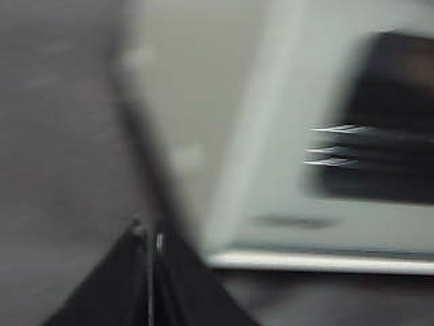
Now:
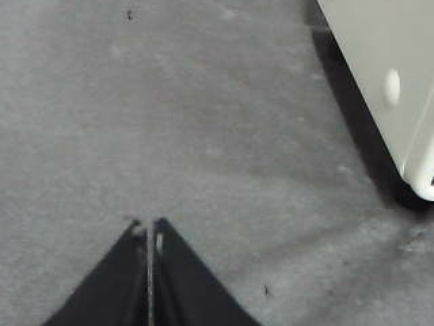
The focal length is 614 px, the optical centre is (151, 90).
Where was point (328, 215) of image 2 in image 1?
hidden
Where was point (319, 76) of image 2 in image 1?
[128, 143]
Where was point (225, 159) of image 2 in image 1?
[38, 230]
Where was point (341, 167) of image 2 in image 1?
hidden
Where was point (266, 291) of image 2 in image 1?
out of view
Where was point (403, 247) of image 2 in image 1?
hidden
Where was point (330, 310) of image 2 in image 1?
out of view
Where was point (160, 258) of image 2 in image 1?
on the gripper
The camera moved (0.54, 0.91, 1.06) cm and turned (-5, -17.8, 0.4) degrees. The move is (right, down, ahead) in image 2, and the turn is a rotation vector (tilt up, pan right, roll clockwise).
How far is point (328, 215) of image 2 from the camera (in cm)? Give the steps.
In image 1: hidden, so can't triangulate
Depth by eye ≈ 29.4 cm
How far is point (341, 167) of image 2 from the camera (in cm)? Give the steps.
In image 1: hidden, so can't triangulate
Depth by eye ≈ 32.5 cm
